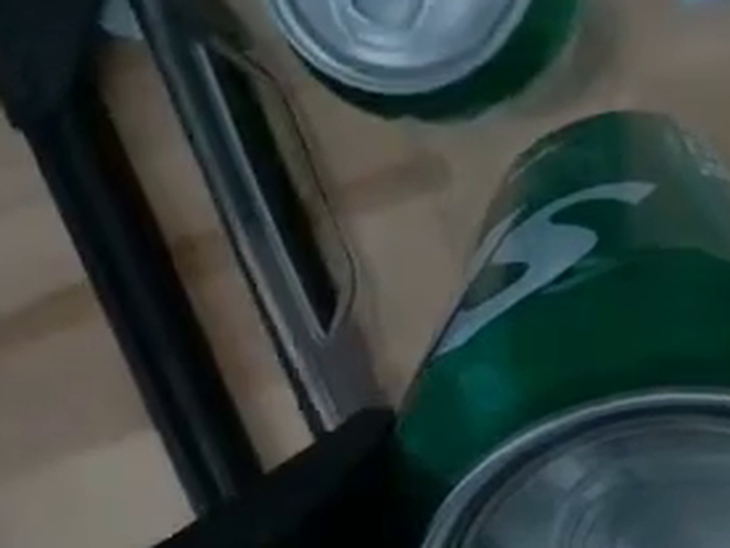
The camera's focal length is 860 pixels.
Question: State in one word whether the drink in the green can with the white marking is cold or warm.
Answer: Unknown

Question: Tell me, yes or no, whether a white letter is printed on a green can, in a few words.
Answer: Yes, a white S.

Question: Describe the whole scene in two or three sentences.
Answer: Green cans with silver metal ends are on a light wooden surface, and one of them shows a large white S-shaped letter. On the left, dark bars and a grey metallic piece with a long slot extend diagonally across the view. The image is dim and a little blurry.

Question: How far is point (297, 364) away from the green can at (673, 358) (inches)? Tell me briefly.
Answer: Around 9 inches, point to point.

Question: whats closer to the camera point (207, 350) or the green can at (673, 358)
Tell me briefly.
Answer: The green can at (673, 358) sits closer.

